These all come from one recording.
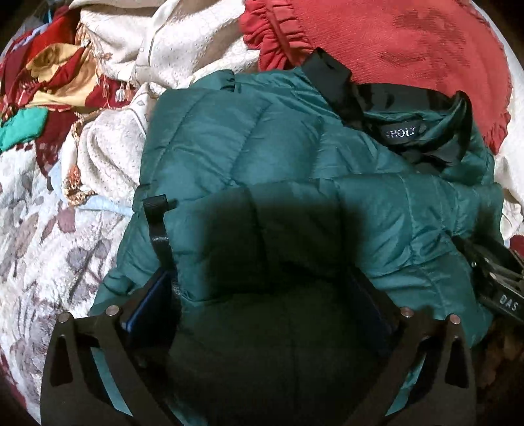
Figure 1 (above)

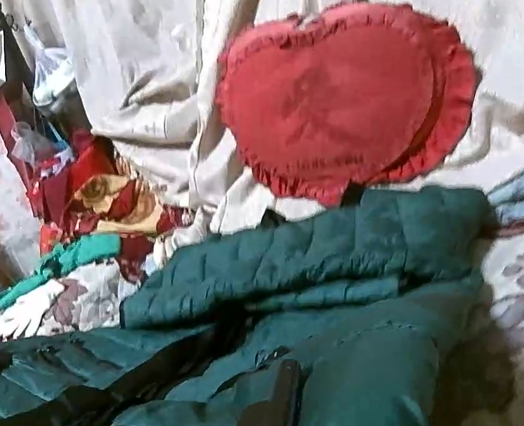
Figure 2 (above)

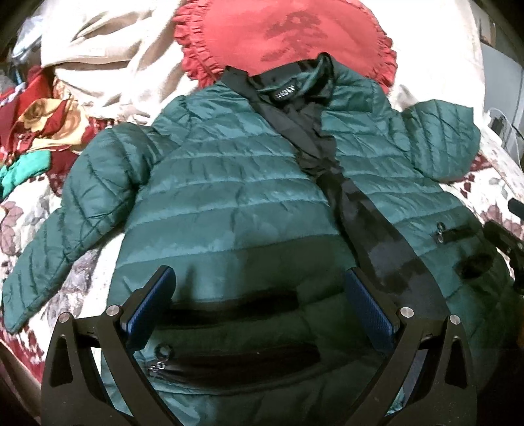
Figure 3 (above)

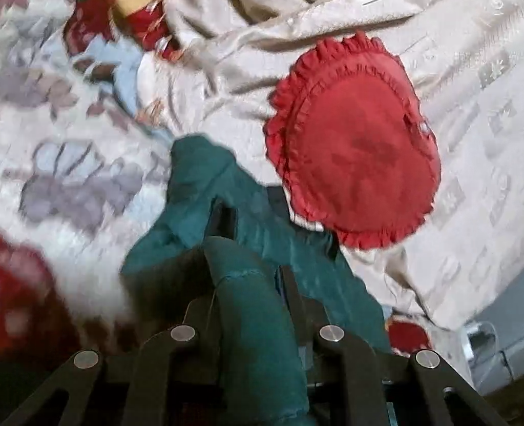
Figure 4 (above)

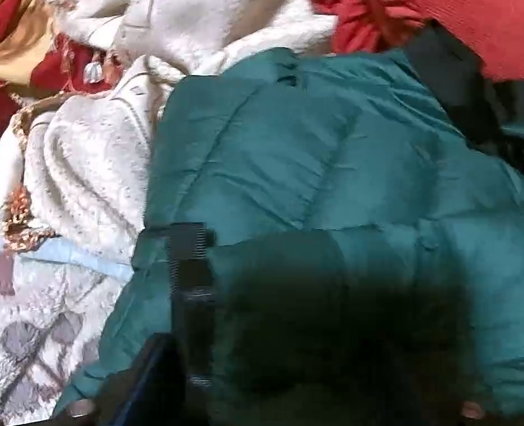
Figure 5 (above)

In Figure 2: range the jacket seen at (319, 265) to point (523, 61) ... 0.469 m
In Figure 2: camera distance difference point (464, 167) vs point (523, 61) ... 0.105 m
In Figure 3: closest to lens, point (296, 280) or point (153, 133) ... Point (296, 280)
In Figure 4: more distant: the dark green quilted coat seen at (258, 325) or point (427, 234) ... Point (427, 234)
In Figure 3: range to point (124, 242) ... 0.171 m
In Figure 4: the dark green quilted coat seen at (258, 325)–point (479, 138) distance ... 0.950 m
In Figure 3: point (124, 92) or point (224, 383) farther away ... Point (124, 92)
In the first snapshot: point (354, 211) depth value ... 0.102 m
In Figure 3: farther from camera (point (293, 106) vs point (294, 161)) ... Point (293, 106)
